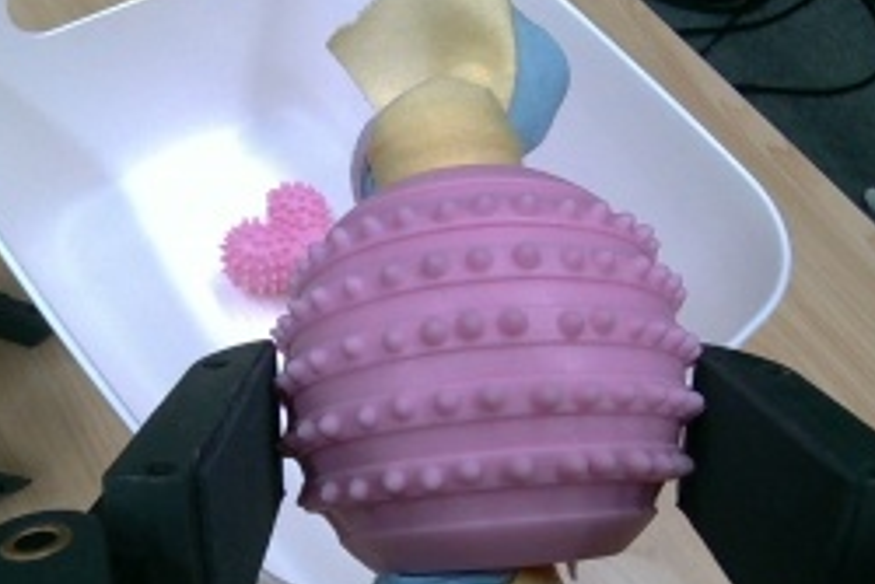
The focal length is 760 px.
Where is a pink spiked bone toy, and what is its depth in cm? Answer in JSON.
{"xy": [488, 347], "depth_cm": 8.4}
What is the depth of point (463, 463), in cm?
8.2
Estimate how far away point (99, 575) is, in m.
0.064
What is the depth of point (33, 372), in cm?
32.2
